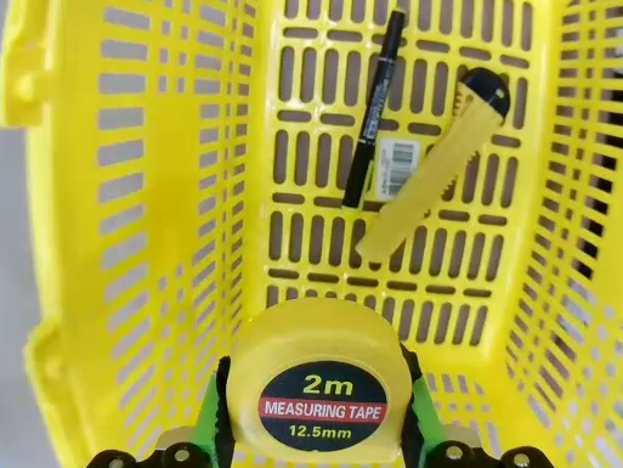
* **closest between the yellow tape measure at (320, 382) and the spot at pixel (11, 135):** the yellow tape measure at (320, 382)
* **closest between the spot at pixel (573, 215) and the spot at pixel (40, 1):** the spot at pixel (40, 1)
* **closest between the spot at pixel (530, 398) and the spot at pixel (412, 243):** the spot at pixel (530, 398)
* **the spot at pixel (503, 422) depth:** 0.253 metres
* **sensor-to-spot at pixel (295, 92) distance:** 0.268 metres
